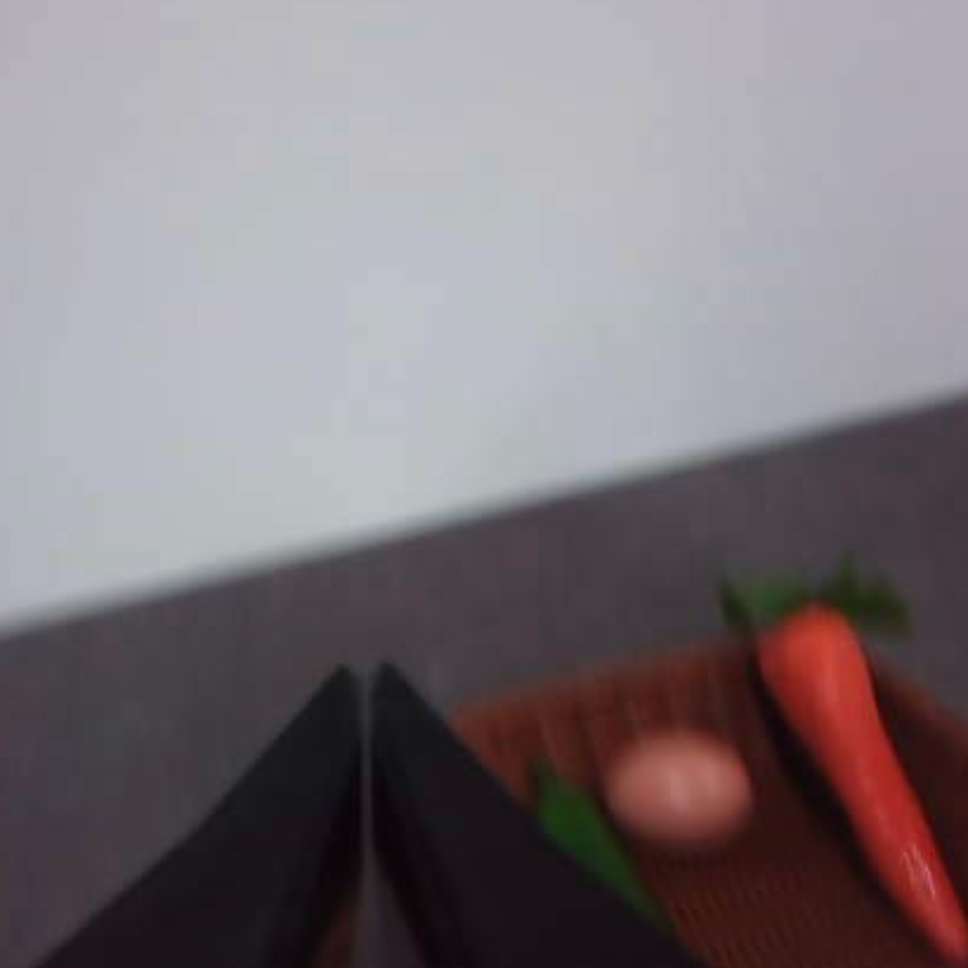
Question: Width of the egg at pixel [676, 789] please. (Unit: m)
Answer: Something like 0.058 meters.

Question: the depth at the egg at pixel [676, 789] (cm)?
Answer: Roughly 43.3 centimeters from the viewpoint.

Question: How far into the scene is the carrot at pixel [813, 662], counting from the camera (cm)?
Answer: The camera is 44.3 centimeters from the carrot at pixel [813, 662].

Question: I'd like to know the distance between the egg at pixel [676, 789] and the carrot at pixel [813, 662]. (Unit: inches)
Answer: My estimate is 3.1 inches.

